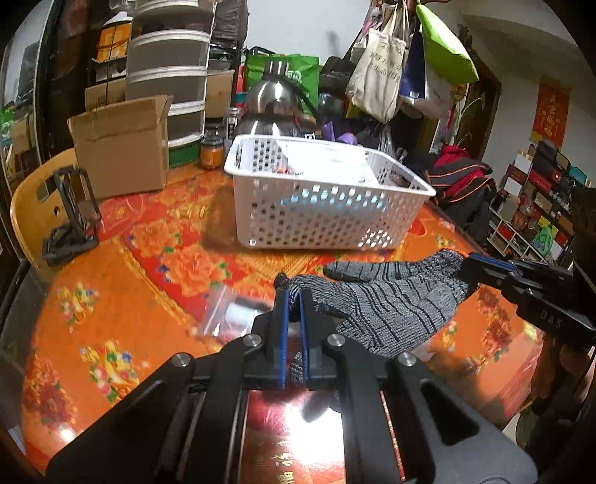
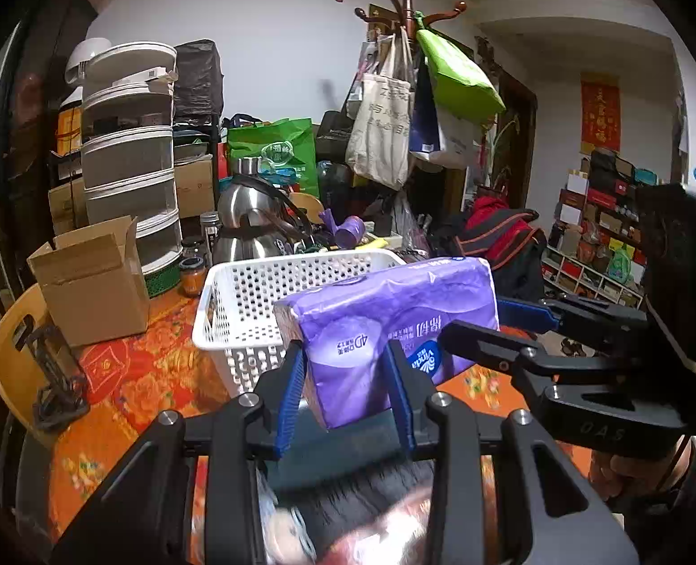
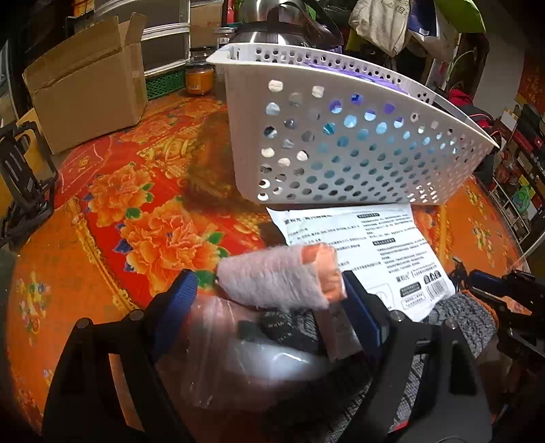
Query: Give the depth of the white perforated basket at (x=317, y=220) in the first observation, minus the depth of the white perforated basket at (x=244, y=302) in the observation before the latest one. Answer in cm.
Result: -14.7 centimetres
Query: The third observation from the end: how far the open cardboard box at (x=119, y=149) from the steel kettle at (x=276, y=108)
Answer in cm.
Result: around 32.9 centimetres
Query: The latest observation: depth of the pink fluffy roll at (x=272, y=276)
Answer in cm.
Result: around 9.7 centimetres
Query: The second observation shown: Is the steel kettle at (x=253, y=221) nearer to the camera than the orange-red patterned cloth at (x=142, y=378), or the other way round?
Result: the orange-red patterned cloth
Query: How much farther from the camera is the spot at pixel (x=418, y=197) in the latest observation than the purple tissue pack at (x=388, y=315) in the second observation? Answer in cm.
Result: 5.4 centimetres
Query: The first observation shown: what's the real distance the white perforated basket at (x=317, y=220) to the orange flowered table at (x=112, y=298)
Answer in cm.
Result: around 28.1 centimetres
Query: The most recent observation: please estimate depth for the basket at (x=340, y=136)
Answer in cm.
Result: around 11.6 centimetres
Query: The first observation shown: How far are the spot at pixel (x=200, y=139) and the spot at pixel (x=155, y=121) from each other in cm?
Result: around 23.3 centimetres
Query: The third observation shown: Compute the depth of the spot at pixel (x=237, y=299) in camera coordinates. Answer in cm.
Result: around 11.4 centimetres
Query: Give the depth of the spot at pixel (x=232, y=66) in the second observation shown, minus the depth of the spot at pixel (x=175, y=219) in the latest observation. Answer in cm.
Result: 78.5 centimetres
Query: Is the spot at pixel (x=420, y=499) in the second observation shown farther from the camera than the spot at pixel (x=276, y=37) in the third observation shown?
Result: no
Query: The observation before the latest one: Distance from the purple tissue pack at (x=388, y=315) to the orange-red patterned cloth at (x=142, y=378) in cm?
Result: around 40.5 centimetres
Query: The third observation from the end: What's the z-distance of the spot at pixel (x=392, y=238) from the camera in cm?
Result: around 33.5 centimetres
